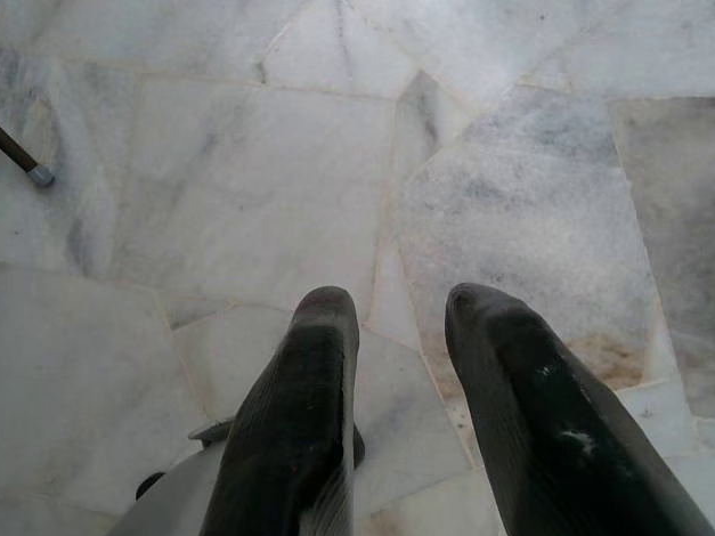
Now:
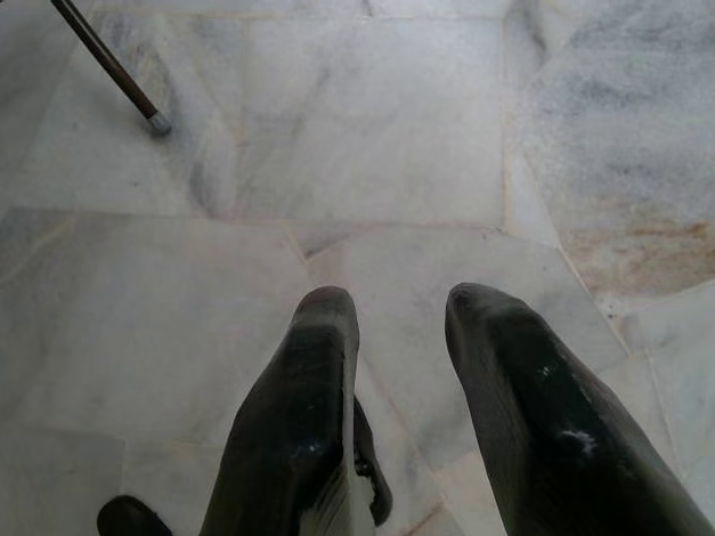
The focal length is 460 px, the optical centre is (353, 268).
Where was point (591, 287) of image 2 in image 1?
[445, 395]
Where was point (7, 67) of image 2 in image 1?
out of view
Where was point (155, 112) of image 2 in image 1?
[35, 165]
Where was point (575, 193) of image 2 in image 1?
[443, 295]
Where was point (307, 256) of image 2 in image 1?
[173, 327]
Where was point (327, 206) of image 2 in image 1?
[197, 280]
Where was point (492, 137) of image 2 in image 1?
[368, 227]
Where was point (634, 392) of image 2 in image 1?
[471, 502]
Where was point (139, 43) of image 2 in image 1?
[32, 87]
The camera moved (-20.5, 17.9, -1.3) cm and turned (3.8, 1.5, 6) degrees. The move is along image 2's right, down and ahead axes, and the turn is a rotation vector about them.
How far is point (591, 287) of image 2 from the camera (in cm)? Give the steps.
In image 1: (445, 395)
Lens distortion: small
Corrected for the turn = (445, 395) rotated by (-3.8, -1.5, -6) degrees = (449, 418)
Shift in x = 449 − 591 = -142 px
Pixels from centre = 449 − 353 = 96 px
Depth = (focal length × move right − pixels from centre × move ahead) ÷ shift = (460 × (-20.5) − 96 × (-1.3)) ÷ (-142) = (-9430 − (-124.8)) ÷ (-142) = -9305.2 ÷ (-142) = 65.5 cm
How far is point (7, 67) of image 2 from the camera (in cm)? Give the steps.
In image 1: out of view, so can't triangulate
Estimated depth ≈ 77.4 cm
